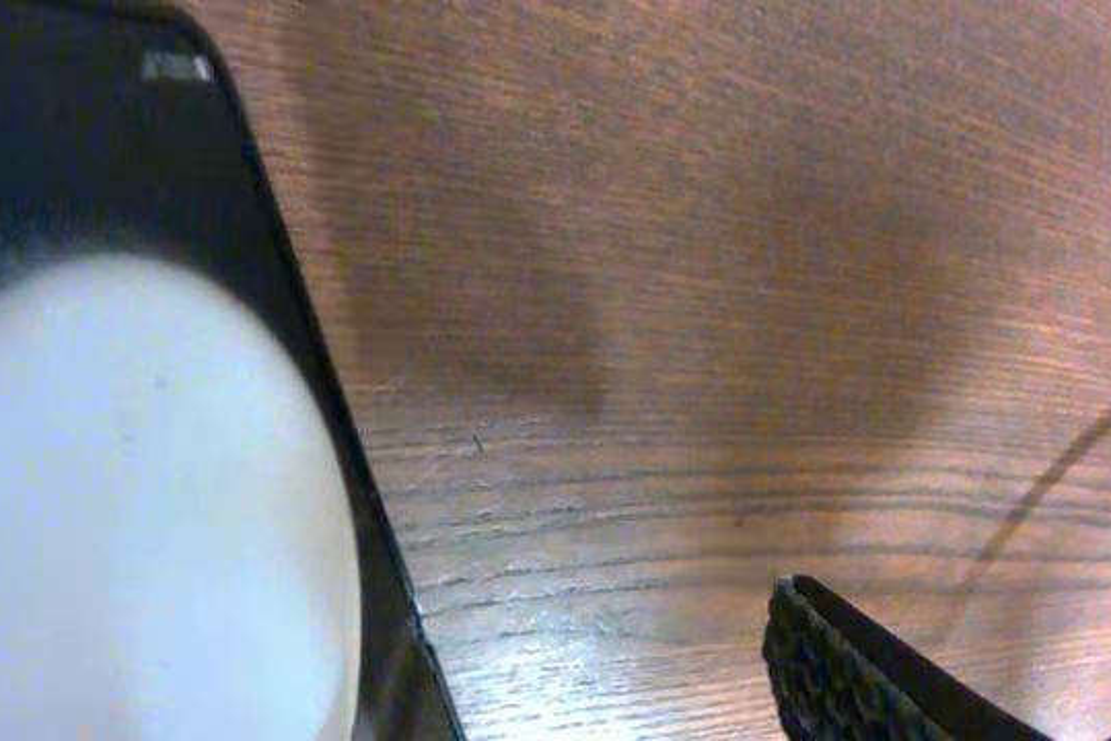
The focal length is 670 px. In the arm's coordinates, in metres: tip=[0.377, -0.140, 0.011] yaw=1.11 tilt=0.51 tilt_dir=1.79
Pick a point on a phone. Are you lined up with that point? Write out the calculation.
Phone: at (161, 583)
Spot straight below the gripper: (510, 545)
Error right in the picture ≈ -0.051 m
Error up in the picture ≈ 0.008 m (measured parallel to the ground, though from here the point appears below the landing spot)
Picture right, in the arm's axes = (cos(yaw), sin(yaw)) = (cos(1.11), sin(1.11)) = (0.445, 0.896)
Picture up, in the arm's axes = (-sin(yaw), cos(yaw)) = (-0.896, 0.445)
Move = error right × picture right + error up × picture up = -0.051 × (0.445, 0.896) + 0.008 × (-0.896, 0.445) = (-0.030, -0.042) m
Target = tip + move = (0.377, -0.140) + (-0.030, -0.042) = (0.347, -0.182) m
Length of the move = √((-0.030)² + (-0.042)²) = 0.052 m
Lined up (within 0.02 m)? 0.052 ≥ 0.02, so no
